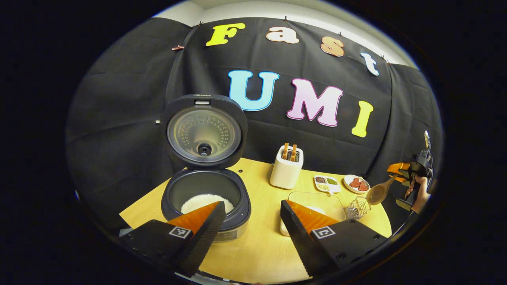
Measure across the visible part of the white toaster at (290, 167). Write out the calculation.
Actual span ≈ 11.6 cm
Edges: (274, 163), (300, 170)
Span in the image = √((300 − 274)² + (170 − 163)²) = 27 px
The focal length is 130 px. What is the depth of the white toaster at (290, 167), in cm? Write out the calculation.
Distance = focal length × actual span ÷ span in the image = 130 × 11.6 ÷ 27 = 55.9 cm
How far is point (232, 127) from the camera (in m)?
0.320
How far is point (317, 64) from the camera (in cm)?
57.3
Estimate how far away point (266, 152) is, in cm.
81.8
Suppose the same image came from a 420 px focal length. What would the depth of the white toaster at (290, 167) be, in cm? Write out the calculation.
Distance = focal length × actual span ÷ span in the image = 420 × 11.6 ÷ 27 = 180.4 cm
